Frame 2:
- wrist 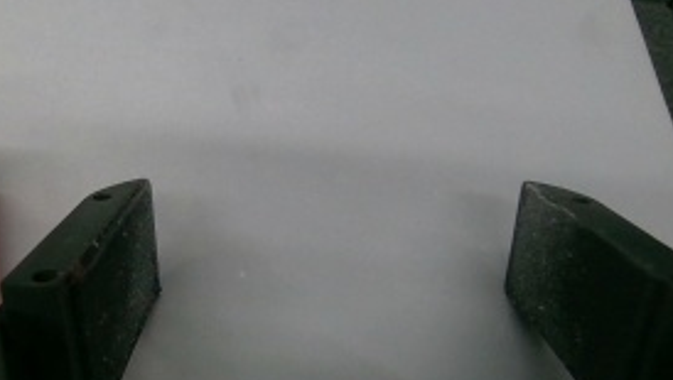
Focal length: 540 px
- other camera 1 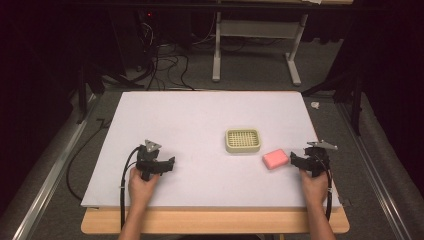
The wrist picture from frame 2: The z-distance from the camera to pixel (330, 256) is 109 mm.
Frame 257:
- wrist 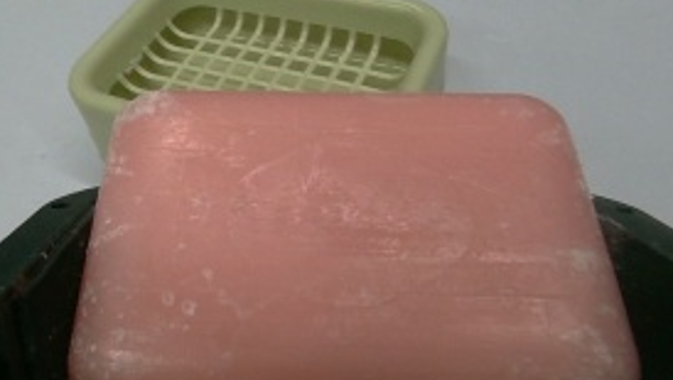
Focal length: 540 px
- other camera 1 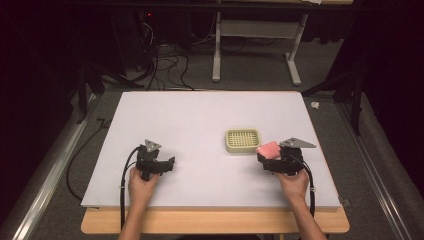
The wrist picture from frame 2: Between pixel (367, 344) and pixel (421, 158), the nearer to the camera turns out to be pixel (367, 344).
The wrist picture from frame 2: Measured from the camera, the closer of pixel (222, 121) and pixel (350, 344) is pixel (350, 344).
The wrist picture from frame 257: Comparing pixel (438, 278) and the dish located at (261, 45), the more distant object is the dish located at (261, 45).
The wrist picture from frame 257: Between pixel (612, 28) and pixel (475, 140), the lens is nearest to pixel (475, 140).
